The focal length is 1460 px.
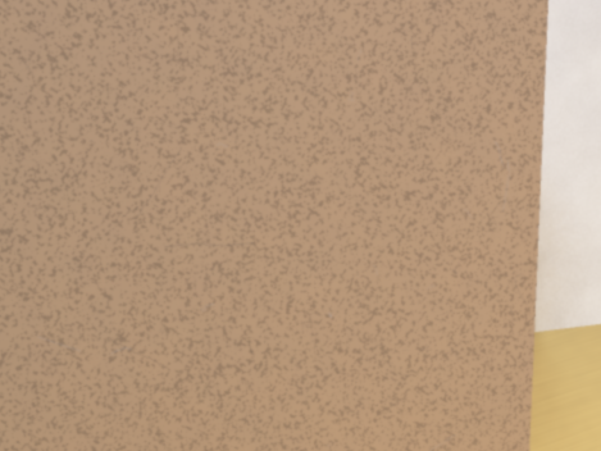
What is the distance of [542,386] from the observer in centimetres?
50.1

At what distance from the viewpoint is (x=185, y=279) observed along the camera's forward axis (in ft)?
1.023

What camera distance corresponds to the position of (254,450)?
32.9cm

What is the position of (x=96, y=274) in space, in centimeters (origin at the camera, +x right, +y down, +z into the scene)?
(-4.3, 1.0, 30.6)

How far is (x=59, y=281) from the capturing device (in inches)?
11.96

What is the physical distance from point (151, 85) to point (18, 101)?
2.7cm

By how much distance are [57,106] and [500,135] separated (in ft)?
0.323

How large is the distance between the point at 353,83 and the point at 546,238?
9.66 inches

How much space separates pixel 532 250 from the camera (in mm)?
335

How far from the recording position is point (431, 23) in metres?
0.312

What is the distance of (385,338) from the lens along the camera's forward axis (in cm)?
33.0

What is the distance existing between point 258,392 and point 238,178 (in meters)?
0.050

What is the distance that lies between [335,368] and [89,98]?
0.276ft

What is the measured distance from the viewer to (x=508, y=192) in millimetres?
329

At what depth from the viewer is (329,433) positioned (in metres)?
0.333

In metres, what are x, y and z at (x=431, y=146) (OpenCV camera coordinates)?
(0.029, -0.017, 0.320)

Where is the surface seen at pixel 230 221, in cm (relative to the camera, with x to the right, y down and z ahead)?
(-1.5, -0.1, 31.1)
